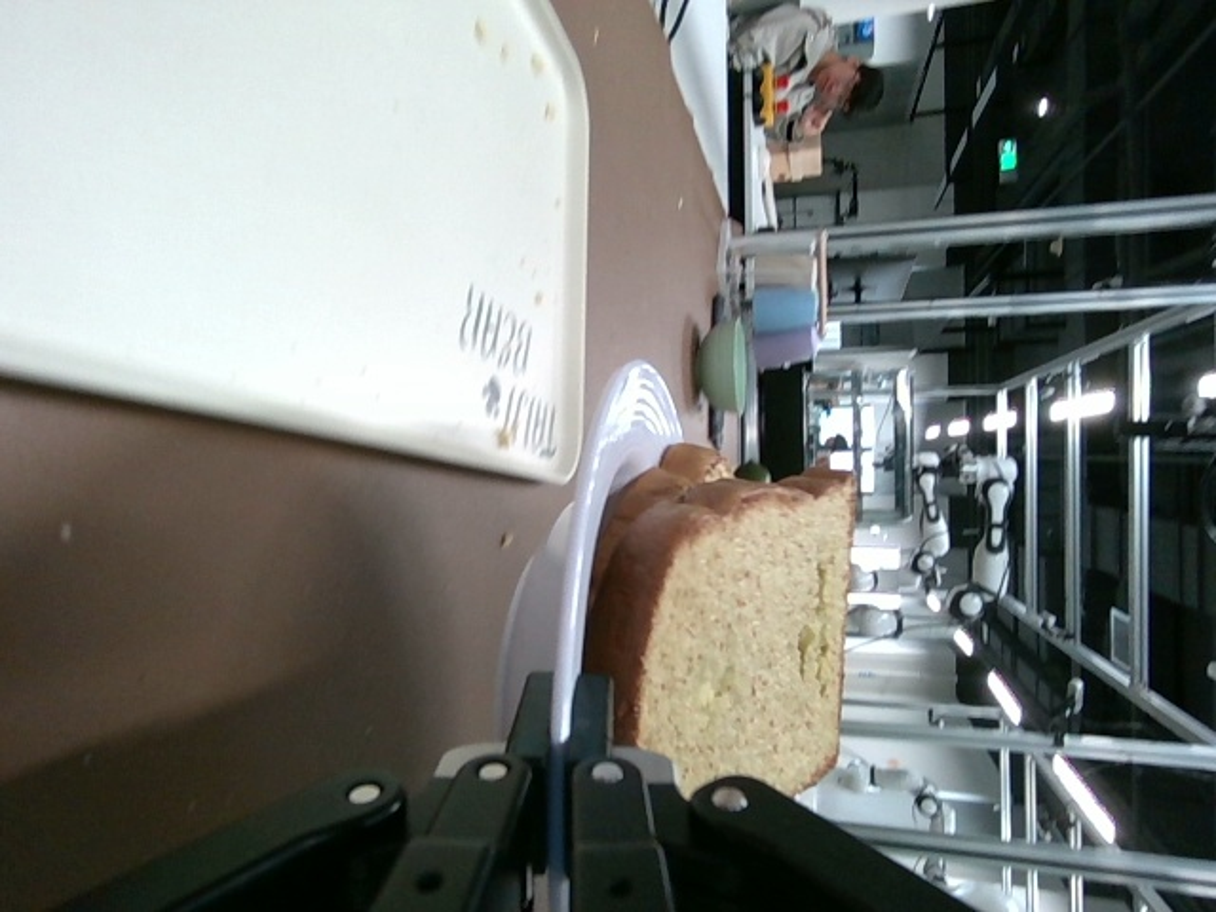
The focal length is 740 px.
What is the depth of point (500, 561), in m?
0.37
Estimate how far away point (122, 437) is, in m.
0.17
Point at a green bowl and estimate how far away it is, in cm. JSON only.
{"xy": [724, 350], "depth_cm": 99.7}
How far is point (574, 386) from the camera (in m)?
0.47
